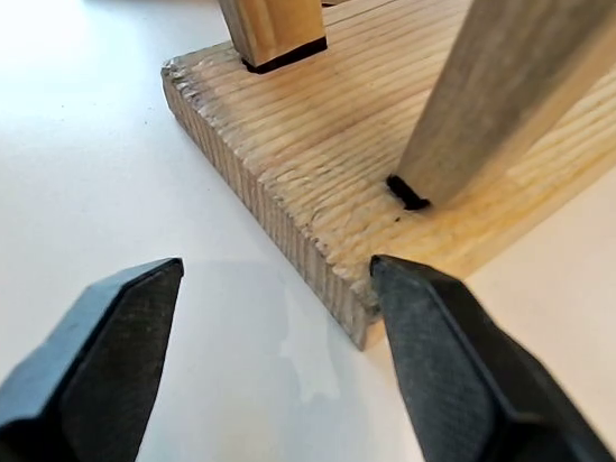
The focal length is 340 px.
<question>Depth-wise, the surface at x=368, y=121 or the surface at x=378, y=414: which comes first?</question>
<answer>surface at x=378, y=414</answer>
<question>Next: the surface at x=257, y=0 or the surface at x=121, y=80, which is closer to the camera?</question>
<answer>surface at x=257, y=0</answer>
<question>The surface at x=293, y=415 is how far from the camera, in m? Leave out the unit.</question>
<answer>0.104</answer>
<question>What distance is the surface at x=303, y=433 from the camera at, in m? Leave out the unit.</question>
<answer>0.101</answer>
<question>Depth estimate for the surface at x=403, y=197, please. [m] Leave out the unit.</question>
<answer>0.123</answer>
